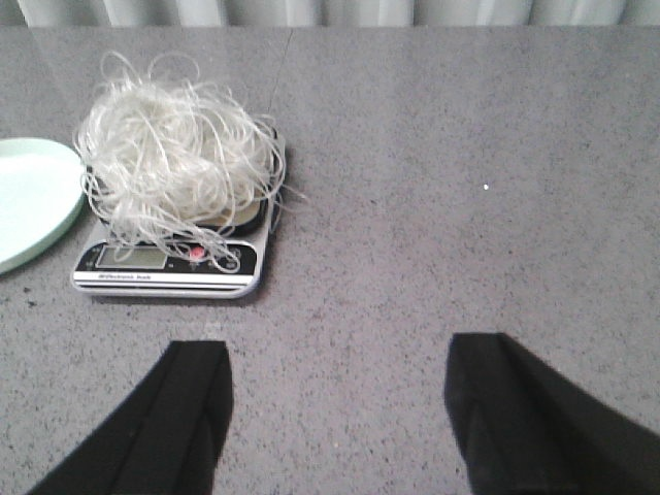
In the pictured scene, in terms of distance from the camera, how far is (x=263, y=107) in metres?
0.590

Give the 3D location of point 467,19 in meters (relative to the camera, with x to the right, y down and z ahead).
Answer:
(0.198, -0.303, 0.718)

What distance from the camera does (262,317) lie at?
387mm

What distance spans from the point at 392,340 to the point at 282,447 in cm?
10.6

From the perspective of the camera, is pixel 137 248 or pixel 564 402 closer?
pixel 564 402

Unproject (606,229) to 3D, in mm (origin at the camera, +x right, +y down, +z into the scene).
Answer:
(239, -5, 437)

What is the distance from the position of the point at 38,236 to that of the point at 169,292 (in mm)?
133

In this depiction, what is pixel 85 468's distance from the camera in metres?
0.073

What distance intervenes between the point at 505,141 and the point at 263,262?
29.1 cm

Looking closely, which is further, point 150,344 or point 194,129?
point 194,129

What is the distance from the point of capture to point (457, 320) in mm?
379

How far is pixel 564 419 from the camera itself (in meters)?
0.080

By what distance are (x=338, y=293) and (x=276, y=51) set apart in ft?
1.359

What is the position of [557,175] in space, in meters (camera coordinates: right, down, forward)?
(0.220, -0.057, 0.487)

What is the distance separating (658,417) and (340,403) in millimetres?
201

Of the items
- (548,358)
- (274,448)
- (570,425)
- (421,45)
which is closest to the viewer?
(570,425)

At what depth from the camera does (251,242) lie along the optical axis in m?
0.411

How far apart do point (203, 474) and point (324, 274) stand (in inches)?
12.83

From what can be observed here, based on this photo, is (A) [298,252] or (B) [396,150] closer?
(A) [298,252]

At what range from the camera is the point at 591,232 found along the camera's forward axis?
435mm

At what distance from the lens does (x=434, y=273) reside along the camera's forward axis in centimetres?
41.0

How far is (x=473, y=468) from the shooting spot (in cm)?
9.3

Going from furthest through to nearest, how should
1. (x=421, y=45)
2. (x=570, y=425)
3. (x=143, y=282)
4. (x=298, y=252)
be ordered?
(x=421, y=45), (x=298, y=252), (x=143, y=282), (x=570, y=425)
